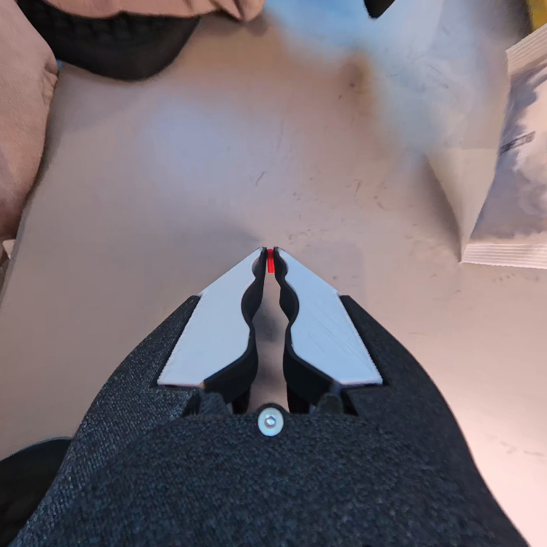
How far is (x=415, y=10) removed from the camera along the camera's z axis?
0.210 metres

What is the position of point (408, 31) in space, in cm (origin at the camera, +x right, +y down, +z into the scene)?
(12.1, -21.7, 20.6)

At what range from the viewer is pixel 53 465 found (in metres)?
0.134

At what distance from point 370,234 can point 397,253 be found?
0.076 ft

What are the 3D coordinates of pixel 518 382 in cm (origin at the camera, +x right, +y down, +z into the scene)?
(15.8, 7.0, 14.8)

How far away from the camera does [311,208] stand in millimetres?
177

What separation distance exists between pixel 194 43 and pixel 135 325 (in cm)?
25.4

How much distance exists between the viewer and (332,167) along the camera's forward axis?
0.600ft

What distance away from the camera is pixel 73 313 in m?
0.166

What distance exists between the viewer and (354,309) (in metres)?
0.088

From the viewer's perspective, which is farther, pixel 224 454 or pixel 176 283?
pixel 176 283

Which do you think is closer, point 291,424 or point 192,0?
point 291,424

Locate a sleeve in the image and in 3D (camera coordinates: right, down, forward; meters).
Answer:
(20, 118), at (-0.186, -0.114, 0.169)

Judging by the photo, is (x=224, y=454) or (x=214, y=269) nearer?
(x=224, y=454)

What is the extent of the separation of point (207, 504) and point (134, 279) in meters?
0.163

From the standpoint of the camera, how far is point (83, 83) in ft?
0.675

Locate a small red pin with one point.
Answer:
[270, 260]

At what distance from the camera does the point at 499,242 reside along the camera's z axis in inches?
5.74
